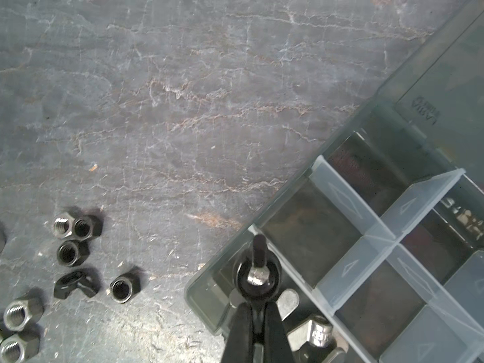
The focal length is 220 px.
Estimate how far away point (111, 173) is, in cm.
22.1
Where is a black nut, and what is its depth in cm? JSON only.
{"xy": [71, 250], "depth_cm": 21.0}
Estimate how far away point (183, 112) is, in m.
0.23
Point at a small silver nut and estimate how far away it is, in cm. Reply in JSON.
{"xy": [18, 347], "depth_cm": 19.9}
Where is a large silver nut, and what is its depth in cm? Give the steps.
Pixel: (22, 313)
Opposite edges: (15, 300), (29, 324)
Apparent span = √((29 - 15)² + (324 - 300)²) = 28 px
Real span ≈ 2.5 cm
Depth = focal length × real span / apparent span = 220 × 2.5 / 28 = 19.6 cm
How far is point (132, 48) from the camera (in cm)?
23.8
